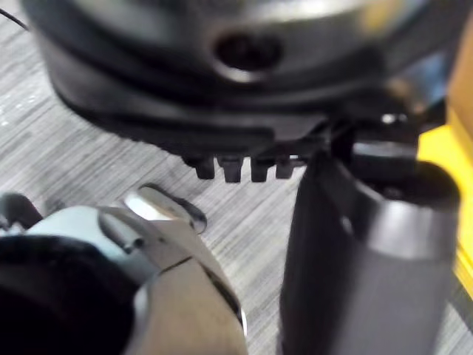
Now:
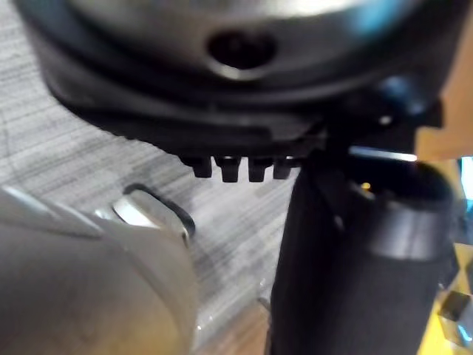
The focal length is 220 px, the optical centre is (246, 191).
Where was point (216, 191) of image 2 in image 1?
[284, 217]
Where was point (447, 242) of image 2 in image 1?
on the gripper
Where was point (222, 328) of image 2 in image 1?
hidden
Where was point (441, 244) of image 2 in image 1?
on the gripper
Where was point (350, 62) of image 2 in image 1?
on the gripper
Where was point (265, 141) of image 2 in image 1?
on the gripper
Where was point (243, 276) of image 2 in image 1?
hidden
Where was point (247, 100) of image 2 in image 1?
on the gripper
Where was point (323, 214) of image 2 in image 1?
on the gripper
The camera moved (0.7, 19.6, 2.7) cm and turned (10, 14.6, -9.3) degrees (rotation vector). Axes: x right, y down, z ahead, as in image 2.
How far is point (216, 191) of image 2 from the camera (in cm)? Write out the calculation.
In image 1: (284, 217)
Lens distortion: small
With the camera's turn undone = (284, 217) rotated by (-10, -14.6, 9.3) degrees = (220, 258)
Disparity in y = 258 - 191 = 67 px
Pixels from centre = 258 - 191 = 67 px
Depth = (focal length * move down - pixels from centre * move ahead) / disparity = (220 * 19.6 - 67 * 2.7) / 67 = (4312 - 180.9) / 67 = 4131.1 / 67 = 61.7 cm
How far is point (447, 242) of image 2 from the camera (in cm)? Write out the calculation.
In image 1: it moves with the camera, so can't triangulate
Depth by eye ~ 4.3 cm
